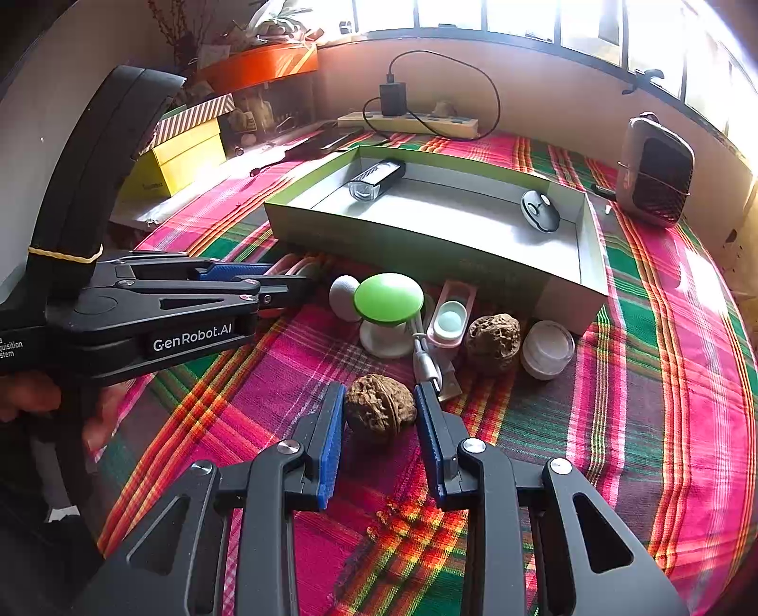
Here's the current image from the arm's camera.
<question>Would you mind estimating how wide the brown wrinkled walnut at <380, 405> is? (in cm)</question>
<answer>2.7 cm</answer>
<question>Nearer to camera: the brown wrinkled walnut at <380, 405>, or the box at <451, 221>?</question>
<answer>the brown wrinkled walnut</answer>
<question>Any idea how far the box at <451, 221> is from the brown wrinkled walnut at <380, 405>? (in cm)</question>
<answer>17.6 cm</answer>
